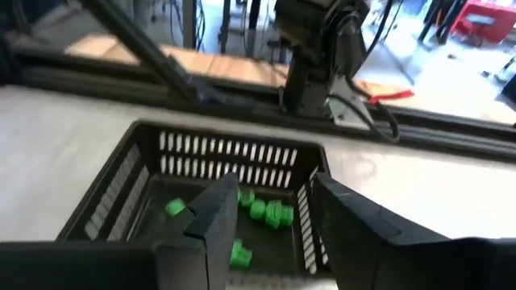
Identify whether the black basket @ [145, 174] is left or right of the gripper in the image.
Left.

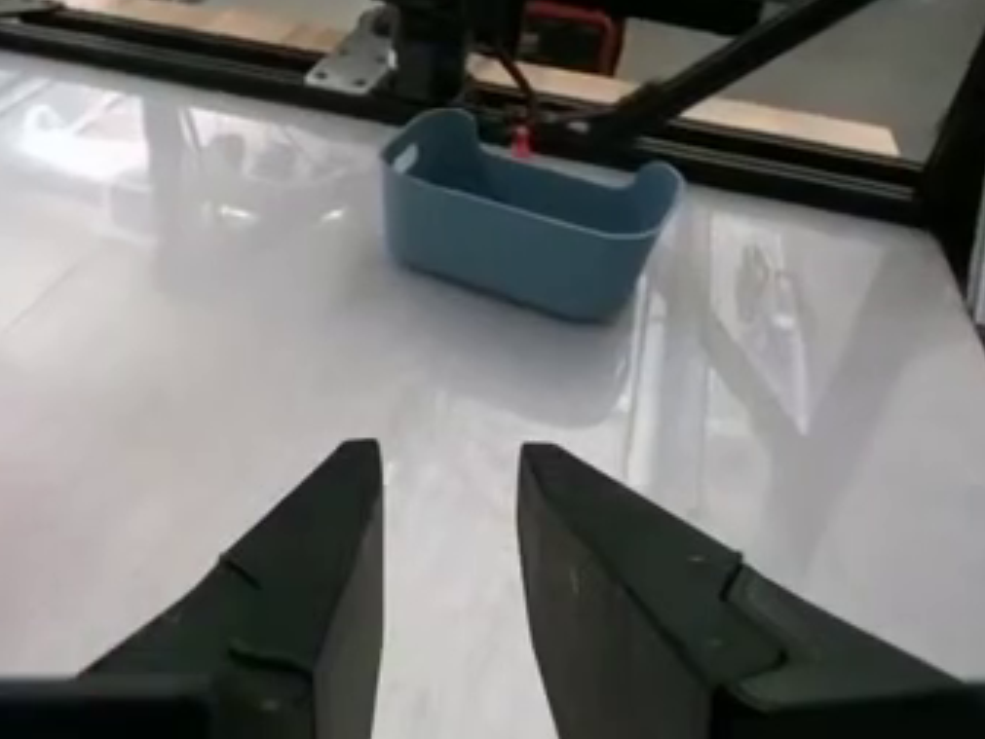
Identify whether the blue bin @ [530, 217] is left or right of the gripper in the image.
Right.

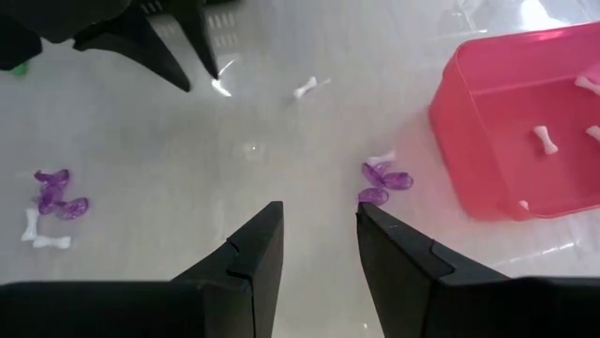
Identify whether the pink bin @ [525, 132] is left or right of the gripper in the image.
Right.

